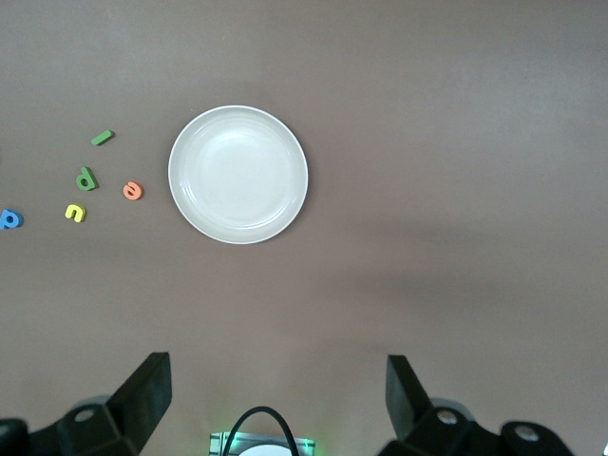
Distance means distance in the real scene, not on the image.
From the spot at pixel (182, 398) to the spot at pixel (480, 34) it is 753 mm.
From the spot at pixel (91, 27) to the spot at pixel (208, 376) it is 565 mm.
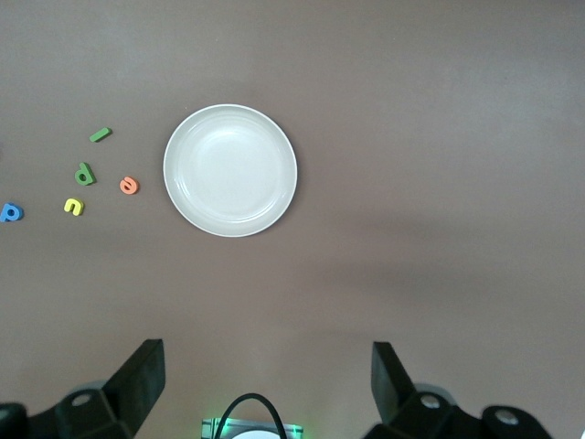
From the spot at pixel (250, 214) to the spot at pixel (413, 215) it is 265 mm.
From the spot at pixel (321, 302) to the spot at pixel (410, 247) it is 179 mm.
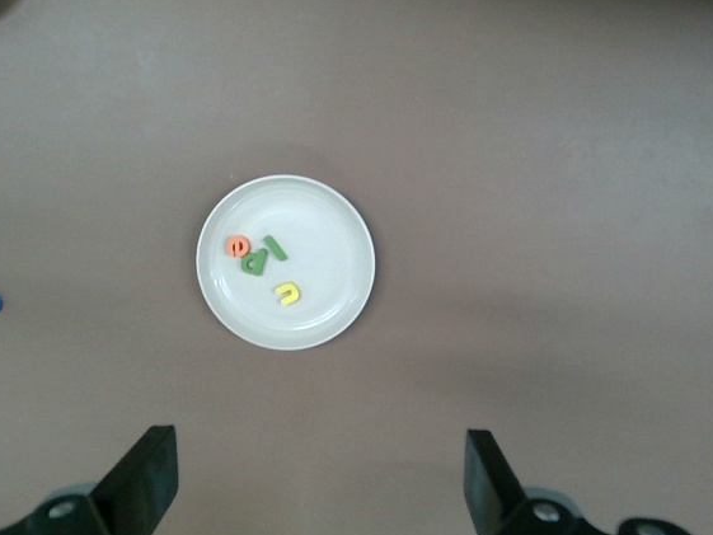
From the spot at pixel (159, 121) to the spot at pixel (43, 403) it is 374 mm.
From the spot at pixel (173, 444) to the spot at pixel (371, 314) it is 437 mm.
